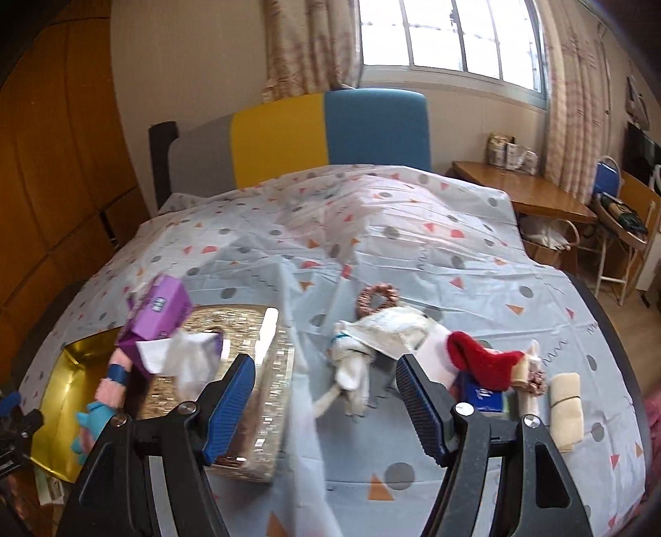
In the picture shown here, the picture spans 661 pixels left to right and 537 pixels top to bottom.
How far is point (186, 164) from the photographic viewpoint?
0.909 metres

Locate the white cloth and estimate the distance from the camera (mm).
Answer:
(351, 364), 268 mm

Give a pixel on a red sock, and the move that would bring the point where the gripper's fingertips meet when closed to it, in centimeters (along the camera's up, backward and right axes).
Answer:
[483, 364], offset (-4.1, -8.6, 16.2)

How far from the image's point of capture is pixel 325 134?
785 millimetres

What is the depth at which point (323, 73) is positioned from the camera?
75.2cm

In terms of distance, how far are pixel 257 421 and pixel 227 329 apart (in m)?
0.096

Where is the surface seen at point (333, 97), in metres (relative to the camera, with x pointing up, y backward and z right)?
(0.697, -0.735, 0.033)

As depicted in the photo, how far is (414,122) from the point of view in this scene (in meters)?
0.720

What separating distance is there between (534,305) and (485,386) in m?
0.223

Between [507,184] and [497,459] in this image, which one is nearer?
[497,459]

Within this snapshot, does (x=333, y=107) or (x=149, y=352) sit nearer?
(x=149, y=352)

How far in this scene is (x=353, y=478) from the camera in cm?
19.8

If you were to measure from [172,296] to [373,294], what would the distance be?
279 millimetres

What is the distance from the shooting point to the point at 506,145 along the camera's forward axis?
81.9 centimetres

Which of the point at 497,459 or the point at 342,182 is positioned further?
the point at 342,182

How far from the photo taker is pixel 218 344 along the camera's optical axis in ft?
0.752

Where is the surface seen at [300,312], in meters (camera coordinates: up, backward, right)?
(-0.036, -0.376, -0.036)

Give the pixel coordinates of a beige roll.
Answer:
(568, 409)

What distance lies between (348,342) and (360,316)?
0.080 meters

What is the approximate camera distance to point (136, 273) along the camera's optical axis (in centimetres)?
54.0
